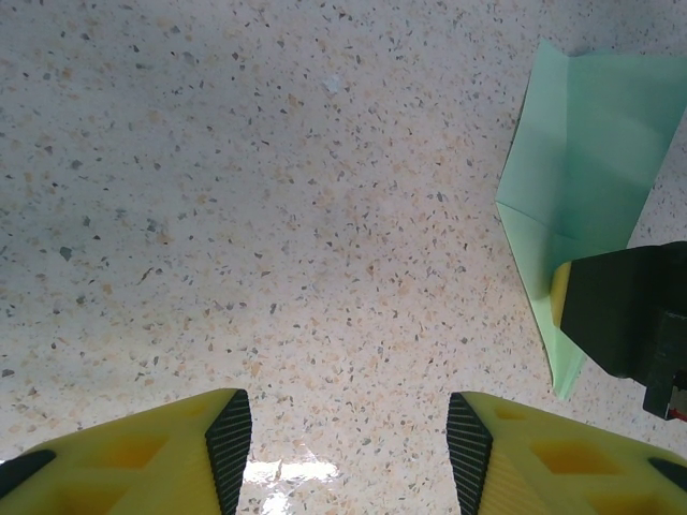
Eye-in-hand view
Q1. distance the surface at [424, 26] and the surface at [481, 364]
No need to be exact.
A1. 7in

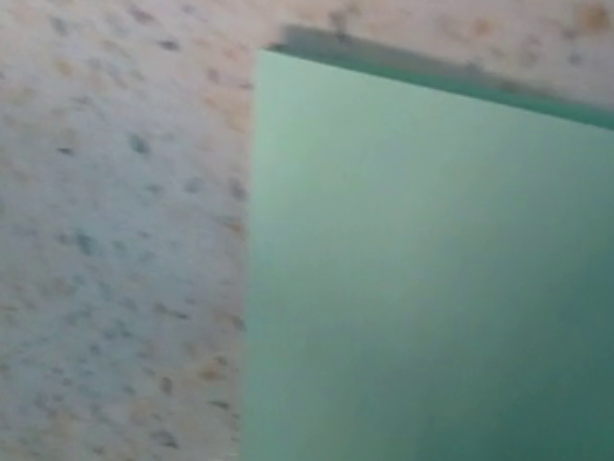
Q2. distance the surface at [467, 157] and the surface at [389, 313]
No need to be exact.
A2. 1in

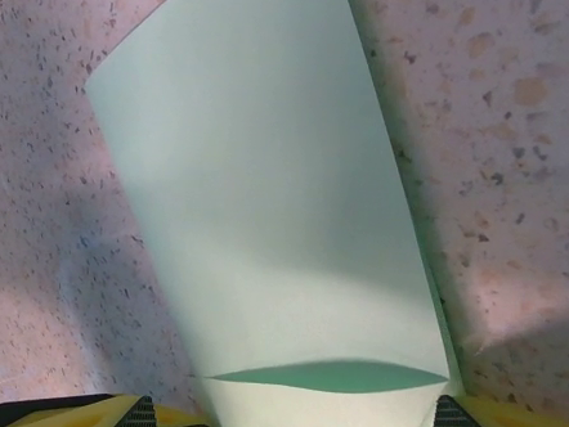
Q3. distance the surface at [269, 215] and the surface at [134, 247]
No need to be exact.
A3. 3in

